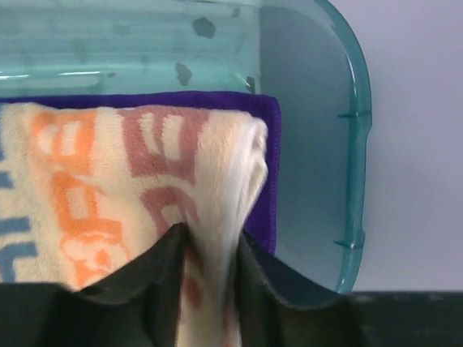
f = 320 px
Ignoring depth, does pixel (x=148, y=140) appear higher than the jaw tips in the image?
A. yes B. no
A
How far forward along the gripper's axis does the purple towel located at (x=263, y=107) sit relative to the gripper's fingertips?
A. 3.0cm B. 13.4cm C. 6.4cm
B
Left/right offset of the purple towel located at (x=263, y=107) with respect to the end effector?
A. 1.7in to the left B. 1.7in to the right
B
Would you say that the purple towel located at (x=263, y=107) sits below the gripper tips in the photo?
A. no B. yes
A
